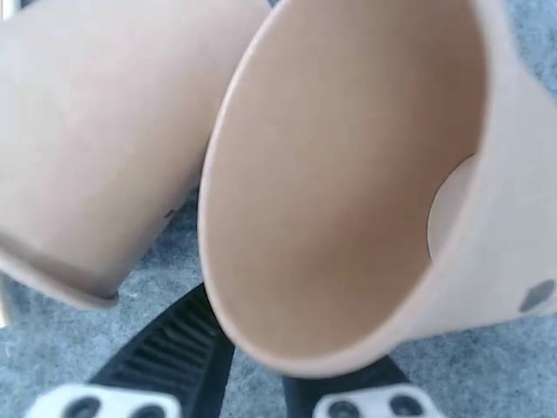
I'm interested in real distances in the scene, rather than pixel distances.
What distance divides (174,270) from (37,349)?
53 millimetres

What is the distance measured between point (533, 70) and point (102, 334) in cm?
18.3

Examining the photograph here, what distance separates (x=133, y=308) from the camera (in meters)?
0.138

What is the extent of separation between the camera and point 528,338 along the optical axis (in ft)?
0.453

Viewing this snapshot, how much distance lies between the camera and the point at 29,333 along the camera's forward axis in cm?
13.6

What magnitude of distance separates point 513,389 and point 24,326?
6.75 inches

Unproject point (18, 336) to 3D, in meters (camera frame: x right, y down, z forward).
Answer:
(-0.093, 0.044, 0.136)

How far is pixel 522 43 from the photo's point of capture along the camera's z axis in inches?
5.84

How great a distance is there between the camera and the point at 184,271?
0.462ft

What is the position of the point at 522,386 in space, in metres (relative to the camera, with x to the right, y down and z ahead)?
(0.082, 0.062, 0.137)

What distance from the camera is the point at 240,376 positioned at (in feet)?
0.451

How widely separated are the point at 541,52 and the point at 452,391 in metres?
0.129

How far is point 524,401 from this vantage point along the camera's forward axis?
0.136 m

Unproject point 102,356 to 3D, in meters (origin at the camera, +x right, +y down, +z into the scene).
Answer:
(-0.064, 0.051, 0.137)

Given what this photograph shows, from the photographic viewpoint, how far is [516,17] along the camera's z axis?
5.90 inches

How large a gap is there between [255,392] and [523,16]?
171 millimetres

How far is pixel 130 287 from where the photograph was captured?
14.0 cm
